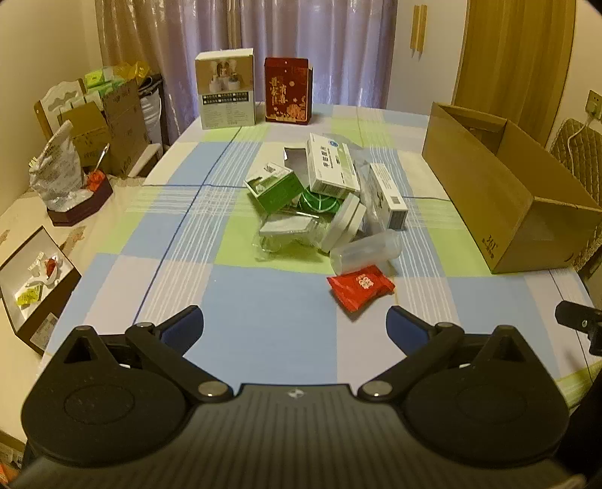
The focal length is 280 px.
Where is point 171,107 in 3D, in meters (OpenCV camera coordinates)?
(-0.790, -0.841, 1.502)

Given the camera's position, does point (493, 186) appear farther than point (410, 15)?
No

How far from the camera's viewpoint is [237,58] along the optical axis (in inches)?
20.26

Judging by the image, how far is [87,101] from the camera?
805mm

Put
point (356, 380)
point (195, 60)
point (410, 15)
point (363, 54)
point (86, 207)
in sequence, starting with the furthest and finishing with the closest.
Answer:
point (363, 54)
point (410, 15)
point (86, 207)
point (195, 60)
point (356, 380)

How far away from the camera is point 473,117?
18.69 inches

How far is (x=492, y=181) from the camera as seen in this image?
1.036 feet

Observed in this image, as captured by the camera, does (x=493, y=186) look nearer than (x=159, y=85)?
Yes

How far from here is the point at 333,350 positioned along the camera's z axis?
260mm

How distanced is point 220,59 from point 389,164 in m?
0.429

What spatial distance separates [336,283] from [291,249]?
0.086m

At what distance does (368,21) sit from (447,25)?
27.40 inches

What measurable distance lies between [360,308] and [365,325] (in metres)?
0.022

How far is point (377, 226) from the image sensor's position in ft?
1.121

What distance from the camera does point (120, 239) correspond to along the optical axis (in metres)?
0.365

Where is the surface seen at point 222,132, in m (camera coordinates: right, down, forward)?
(-0.177, -0.257, 0.615)

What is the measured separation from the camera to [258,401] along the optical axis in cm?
5.6

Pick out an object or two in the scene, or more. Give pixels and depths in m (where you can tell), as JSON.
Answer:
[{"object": "white product box", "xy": [226, 90], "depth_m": 0.566}, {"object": "clear plastic cup", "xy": [367, 254]}, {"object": "dark red gift box", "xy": [288, 90], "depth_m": 0.589}, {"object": "open cardboard box", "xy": [500, 196], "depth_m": 0.298}, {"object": "green box", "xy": [275, 188], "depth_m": 0.336}, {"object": "silver bag", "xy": [58, 177], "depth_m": 0.789}]
